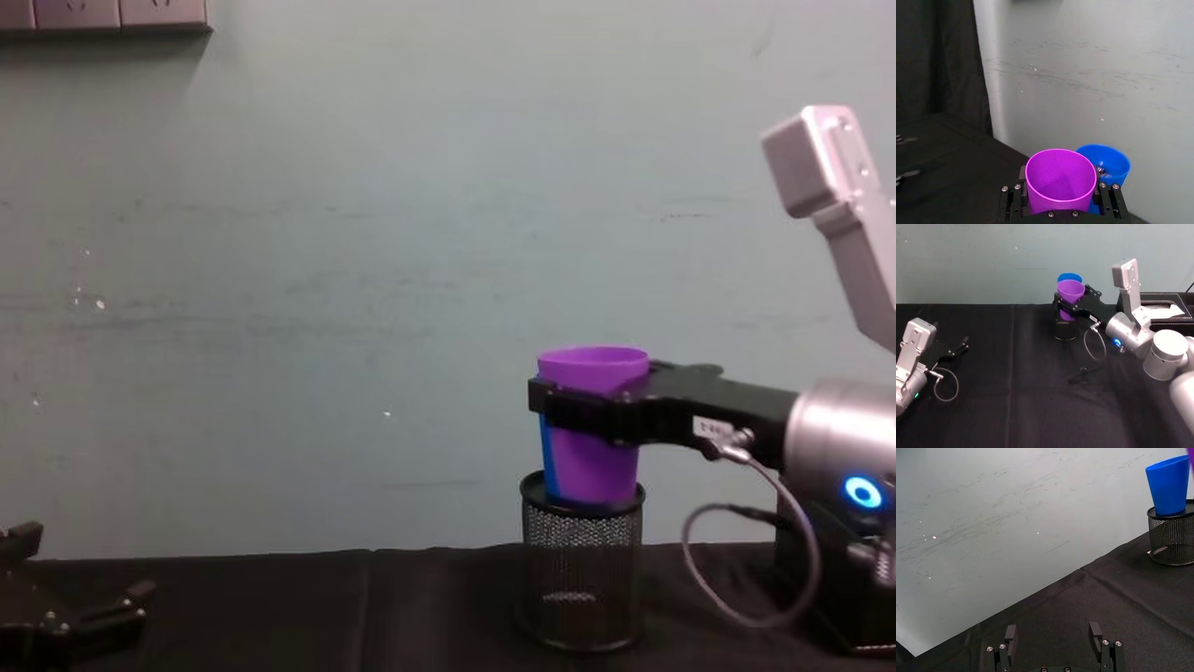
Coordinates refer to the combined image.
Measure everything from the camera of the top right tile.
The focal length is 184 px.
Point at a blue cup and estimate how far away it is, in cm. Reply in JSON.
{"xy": [1108, 164], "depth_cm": 23.7}
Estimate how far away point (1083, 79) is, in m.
0.655
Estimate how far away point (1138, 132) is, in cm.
58.5
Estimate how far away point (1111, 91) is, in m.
0.603
